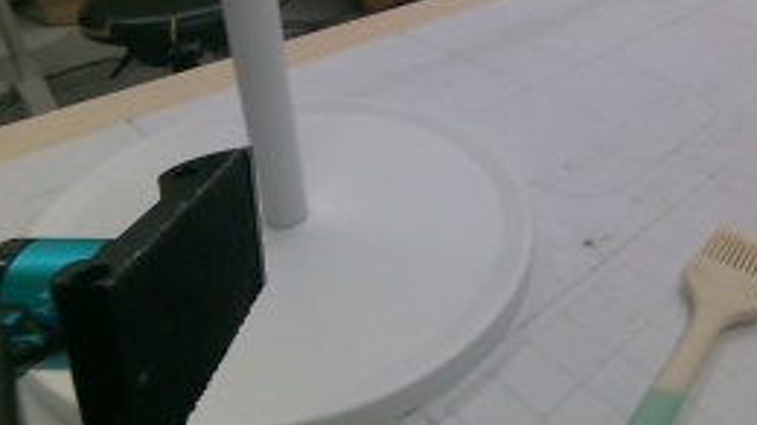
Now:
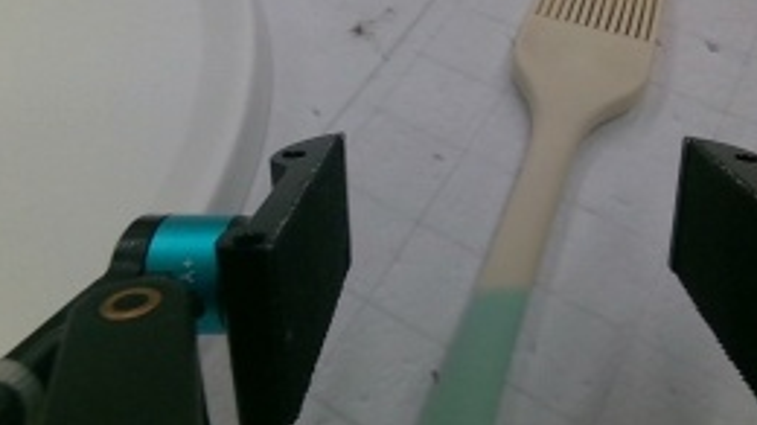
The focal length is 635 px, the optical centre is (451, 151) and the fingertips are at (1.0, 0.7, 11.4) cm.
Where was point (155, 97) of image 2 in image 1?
[473, 252]
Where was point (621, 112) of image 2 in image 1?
[751, 320]
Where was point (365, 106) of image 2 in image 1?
[589, 284]
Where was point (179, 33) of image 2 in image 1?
[487, 222]
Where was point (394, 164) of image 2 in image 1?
[603, 317]
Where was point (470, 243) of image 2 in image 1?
[647, 368]
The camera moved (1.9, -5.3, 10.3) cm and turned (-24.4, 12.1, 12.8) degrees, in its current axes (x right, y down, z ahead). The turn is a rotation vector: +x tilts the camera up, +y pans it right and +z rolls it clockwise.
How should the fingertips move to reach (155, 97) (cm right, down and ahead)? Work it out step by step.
In image 1: (473, 252)
Lens distortion: small
With the camera's turn undone = (473, 252) rotated by (24.4, -12.1, -12.8) degrees = (327, -15)
Shift in x = 327 − 155 = 172 px
Pixels from centre = 327 − 451 = -124 px
Depth = (focal length × move right − pixels from centre × move ahead) / shift = (635 × 1.9 − (-124) × 10.3) / 172 = (1206.5 − (-1277.2)) / 172 = 2483.7 / 172 = 14.4 cm
Right of the camera = (x − centre x) × depth / focal length = (155 − 451) × 14.4 / 635 = -6.7 cm
Down from the camera = (y − centre y) × depth / focal length = (97 − 151) × 14.4 / 635 = -1.2 cm
From the fingertips = (right, down, depth) − fingertips = (-6.7, -1.2, 14.4) − (1.0, 0.7, 11.4) = (-7.7, -1.9, 3.0) cm
Between the fingers? no
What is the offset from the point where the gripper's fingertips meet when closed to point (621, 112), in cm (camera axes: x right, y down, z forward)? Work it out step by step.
In image 1: (751, 320)
Lens distortion: small
With the camera's turn undone = (751, 320) rotated by (24.4, -12.1, -12.8) degrees = (597, -8)
Shift in y = -8 − 112 = -120 px
Pixels from centre = -8 − 151 = -159 px
Depth = (focal length × move down − pixels from centre × move ahead) / shift = (635 × (-5.3) − (-159) × 10.3) / (-120) = (-3365.5 − (-1637.7)) / (-120) = -1727.8 / (-120) = 14.4 cm
Right of the camera = (x − centre x) × depth / focal length = (621 − 451) × 14.4 / 635 = 3.9 cm
Down from the camera = (y − centre y) × depth / focal length = (112 − 151) × 14.4 / 635 = -0.9 cm
From the fingertips = (right, down, depth) − fingertips = (3.9, -0.9, 14.4) − (1.0, 0.7, 11.4) = (2.9, -1.6, 3.0) cm
Between the fingers? no
